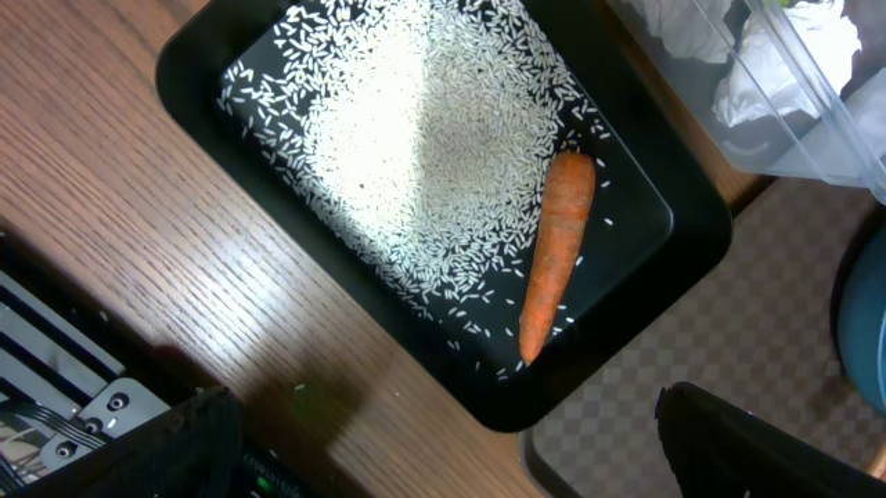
For alignment with the carrot seen at <571, 186>, what lateral step should the arm take?
Answer: Right: 2.7 inches.
left or right of the gripper, the black tray seen at <651, 255>?
Answer: Right.
Along the approach direction, how far must the gripper still advance to reach the carrot seen at <571, 186>?
Answer: 6.6 inches.
Distance from the jaw tips to the black tray seen at <651, 255> along the approach axis?
Answer: 7.5 inches.
